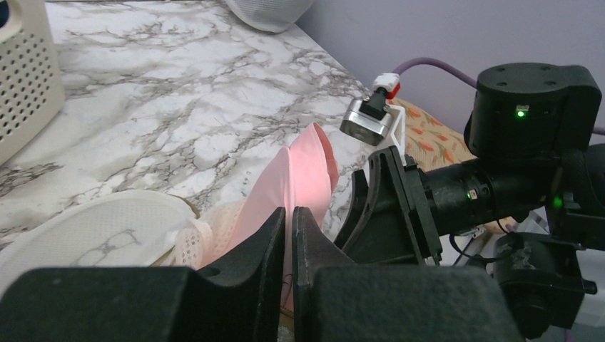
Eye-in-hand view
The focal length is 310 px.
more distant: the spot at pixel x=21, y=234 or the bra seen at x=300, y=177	spot at pixel x=21, y=234
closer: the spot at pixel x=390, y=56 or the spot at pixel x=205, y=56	spot at pixel x=205, y=56
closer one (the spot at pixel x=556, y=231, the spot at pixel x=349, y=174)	spot at pixel x=556, y=231
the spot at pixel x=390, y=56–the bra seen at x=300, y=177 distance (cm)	58.6
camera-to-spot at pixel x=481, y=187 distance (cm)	23.4
